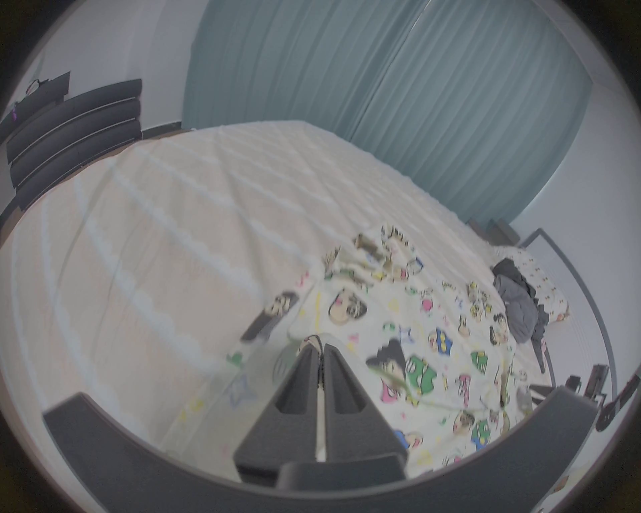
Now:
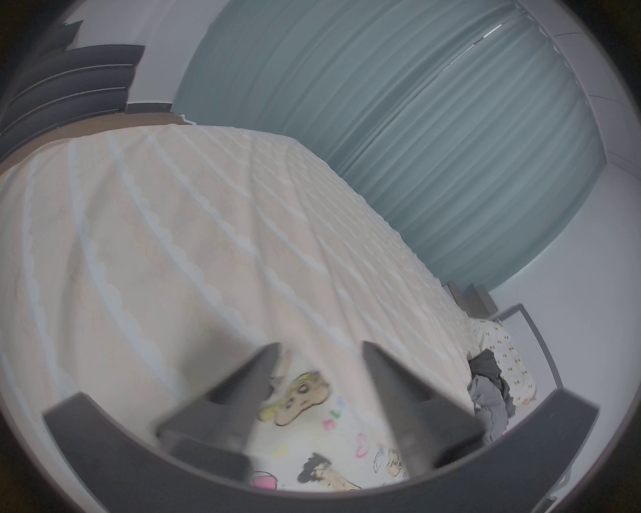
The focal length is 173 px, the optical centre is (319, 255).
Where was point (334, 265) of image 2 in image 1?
[360, 183]
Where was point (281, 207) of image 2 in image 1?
[319, 156]
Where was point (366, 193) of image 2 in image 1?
[375, 150]
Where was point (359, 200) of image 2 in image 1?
[369, 154]
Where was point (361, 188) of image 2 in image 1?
[370, 146]
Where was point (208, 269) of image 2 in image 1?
[298, 176]
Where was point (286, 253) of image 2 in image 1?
[331, 174]
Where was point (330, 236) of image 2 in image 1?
[353, 170]
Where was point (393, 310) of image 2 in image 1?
[408, 211]
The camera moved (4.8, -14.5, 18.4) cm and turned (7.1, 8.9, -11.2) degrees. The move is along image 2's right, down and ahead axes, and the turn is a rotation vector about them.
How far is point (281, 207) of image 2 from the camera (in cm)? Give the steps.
In image 1: (319, 156)
Lens distortion: too large to triangulate
Estimated depth ≈ 31.6 cm
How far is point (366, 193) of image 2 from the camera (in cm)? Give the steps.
In image 1: (375, 150)
Lens distortion: too large to triangulate
Estimated depth ≈ 109.5 cm
